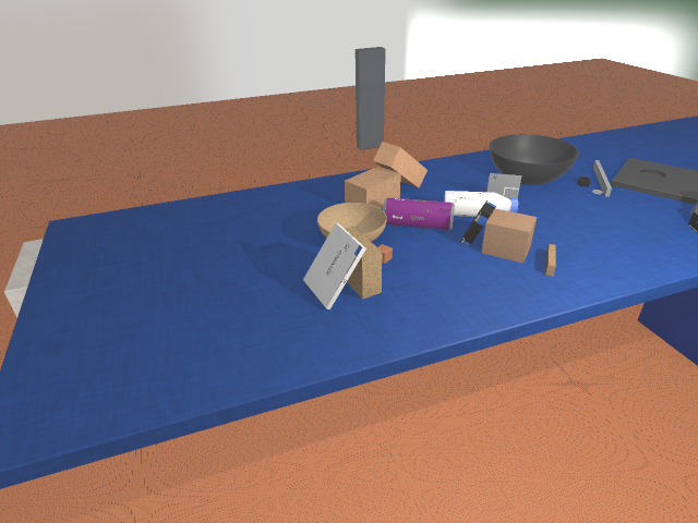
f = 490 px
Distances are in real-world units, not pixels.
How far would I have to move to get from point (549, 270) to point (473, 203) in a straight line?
Around 21.7 cm
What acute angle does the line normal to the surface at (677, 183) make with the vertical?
Around 0 deg
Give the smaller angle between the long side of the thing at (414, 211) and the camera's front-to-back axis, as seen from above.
Around 77 deg
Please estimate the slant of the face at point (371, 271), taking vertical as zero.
Around 0 deg
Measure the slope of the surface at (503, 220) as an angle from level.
Around 1 deg
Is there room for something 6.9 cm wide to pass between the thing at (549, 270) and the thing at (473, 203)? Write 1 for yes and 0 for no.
1
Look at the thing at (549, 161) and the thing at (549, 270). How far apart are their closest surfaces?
Around 24.8 cm
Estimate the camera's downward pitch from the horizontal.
Around 33 deg
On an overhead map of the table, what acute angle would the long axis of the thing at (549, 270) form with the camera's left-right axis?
Around 71 deg
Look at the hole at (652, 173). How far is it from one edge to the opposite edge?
Around 5.3 cm
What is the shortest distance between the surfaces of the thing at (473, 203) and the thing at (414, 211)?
Around 0.7 cm
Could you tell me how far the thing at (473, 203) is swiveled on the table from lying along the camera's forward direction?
Around 81 deg
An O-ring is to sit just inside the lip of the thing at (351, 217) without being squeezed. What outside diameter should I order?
Around 12.6 cm
